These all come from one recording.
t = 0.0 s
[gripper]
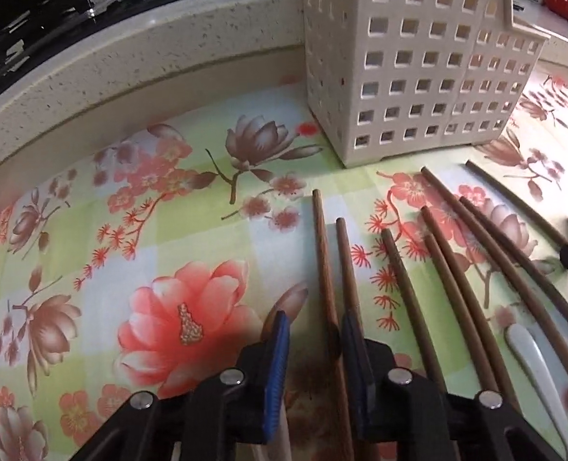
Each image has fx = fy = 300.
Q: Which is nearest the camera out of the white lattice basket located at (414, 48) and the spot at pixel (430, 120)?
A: The white lattice basket located at (414, 48).
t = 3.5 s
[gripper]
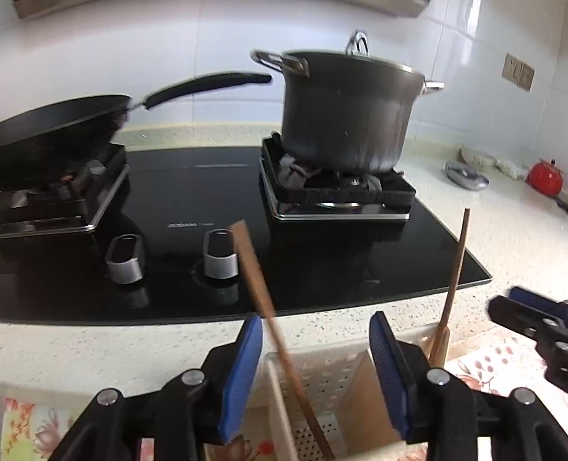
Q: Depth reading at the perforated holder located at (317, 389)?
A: 21.2 centimetres.
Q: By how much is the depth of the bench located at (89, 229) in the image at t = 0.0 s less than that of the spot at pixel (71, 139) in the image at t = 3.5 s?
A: 9.7 centimetres.
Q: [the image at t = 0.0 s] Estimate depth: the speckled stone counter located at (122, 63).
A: 15.1 centimetres.
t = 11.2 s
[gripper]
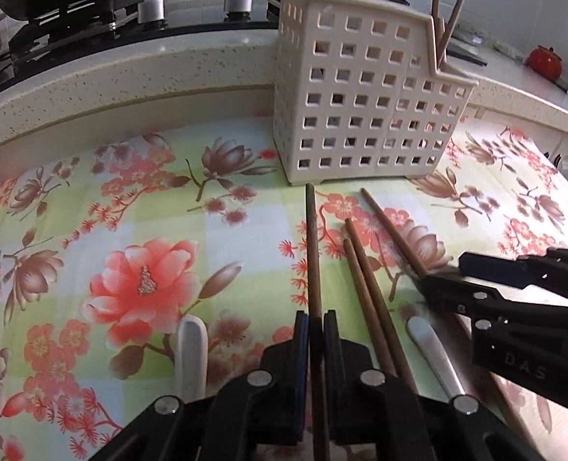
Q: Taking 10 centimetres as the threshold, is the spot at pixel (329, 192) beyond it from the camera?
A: Yes.
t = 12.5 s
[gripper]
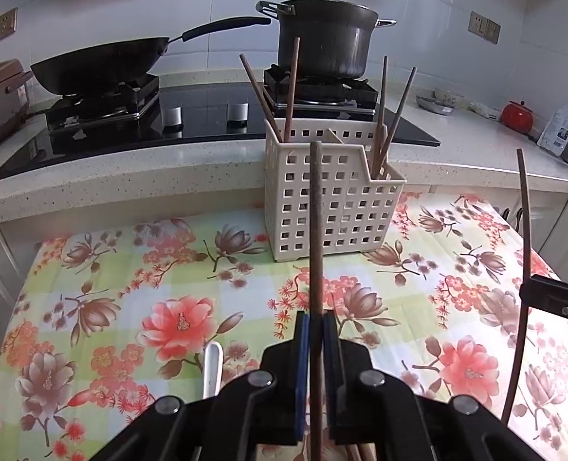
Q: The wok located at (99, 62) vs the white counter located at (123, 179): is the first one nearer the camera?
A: No.
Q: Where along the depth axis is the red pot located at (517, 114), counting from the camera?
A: 81.7 centimetres.
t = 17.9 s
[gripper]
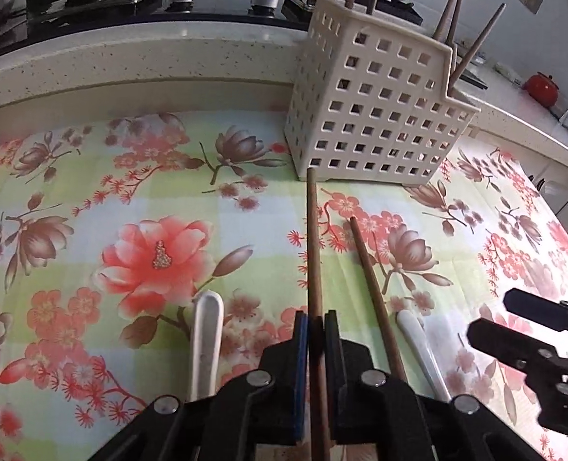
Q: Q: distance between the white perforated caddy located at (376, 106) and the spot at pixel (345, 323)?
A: 15.4 centimetres.
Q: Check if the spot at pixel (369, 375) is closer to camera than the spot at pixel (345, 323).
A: Yes.
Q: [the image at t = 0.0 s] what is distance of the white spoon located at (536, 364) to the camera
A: 9.9 centimetres.
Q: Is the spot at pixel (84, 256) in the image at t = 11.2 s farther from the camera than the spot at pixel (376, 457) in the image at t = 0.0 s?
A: Yes.
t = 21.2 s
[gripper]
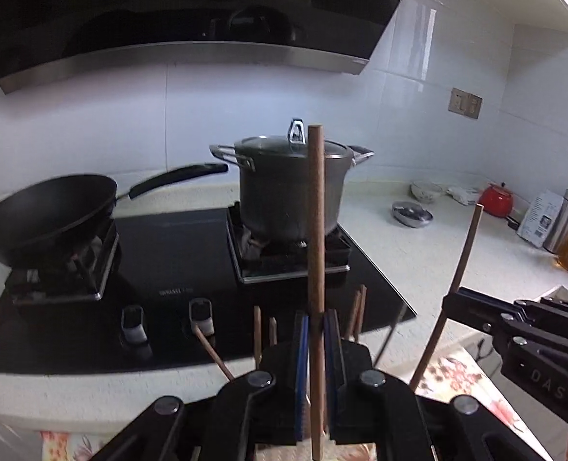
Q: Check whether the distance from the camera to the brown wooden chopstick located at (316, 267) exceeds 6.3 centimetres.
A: Yes.
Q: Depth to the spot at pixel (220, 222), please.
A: 68.3 centimetres.
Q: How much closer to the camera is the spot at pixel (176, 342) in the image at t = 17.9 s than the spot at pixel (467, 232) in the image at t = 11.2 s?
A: 6.4 centimetres.
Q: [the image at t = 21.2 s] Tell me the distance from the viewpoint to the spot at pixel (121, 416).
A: 27.5 centimetres.
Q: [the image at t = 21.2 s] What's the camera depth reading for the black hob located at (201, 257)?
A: 56.3 centimetres.
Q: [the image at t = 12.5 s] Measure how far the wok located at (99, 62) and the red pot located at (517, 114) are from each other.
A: 127.2 centimetres.
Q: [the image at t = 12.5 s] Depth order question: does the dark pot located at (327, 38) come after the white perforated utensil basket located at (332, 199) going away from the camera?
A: Yes.
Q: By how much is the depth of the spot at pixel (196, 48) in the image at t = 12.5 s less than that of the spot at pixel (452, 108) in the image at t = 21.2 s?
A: 14.7 centimetres.
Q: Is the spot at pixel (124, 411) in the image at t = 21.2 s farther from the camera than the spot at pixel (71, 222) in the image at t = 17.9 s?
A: Yes.
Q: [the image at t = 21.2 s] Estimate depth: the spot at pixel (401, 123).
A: 86.2 centimetres.
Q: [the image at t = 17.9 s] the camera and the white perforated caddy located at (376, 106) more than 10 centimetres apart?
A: Yes.
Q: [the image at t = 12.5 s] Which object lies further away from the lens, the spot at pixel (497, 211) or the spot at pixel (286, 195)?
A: The spot at pixel (497, 211).
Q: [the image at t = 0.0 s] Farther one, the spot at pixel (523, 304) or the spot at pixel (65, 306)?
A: The spot at pixel (65, 306).
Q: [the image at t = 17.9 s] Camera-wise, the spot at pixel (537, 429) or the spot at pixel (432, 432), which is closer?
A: The spot at pixel (432, 432).
